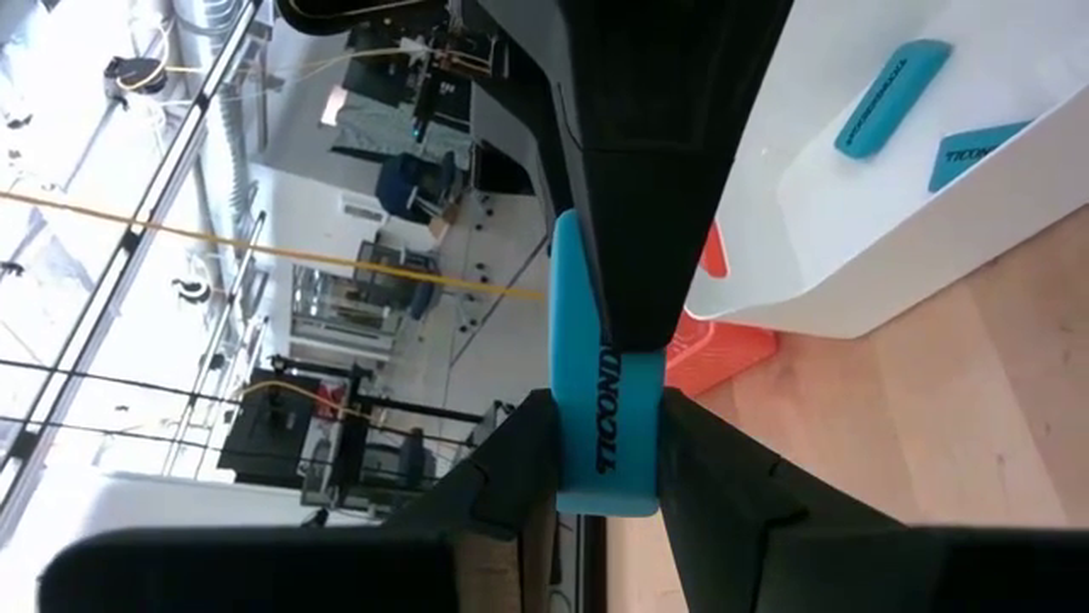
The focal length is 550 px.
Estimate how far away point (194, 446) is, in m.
3.506
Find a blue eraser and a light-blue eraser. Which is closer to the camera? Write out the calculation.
Blue eraser: at (921, 57), depth ≈ 24.4 cm
Light-blue eraser: at (965, 147), depth ≈ 21.4 cm
Comparison: 21.4 < 24.4
Closer to the camera: light-blue eraser
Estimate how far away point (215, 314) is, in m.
4.107
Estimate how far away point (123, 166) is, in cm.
348.6
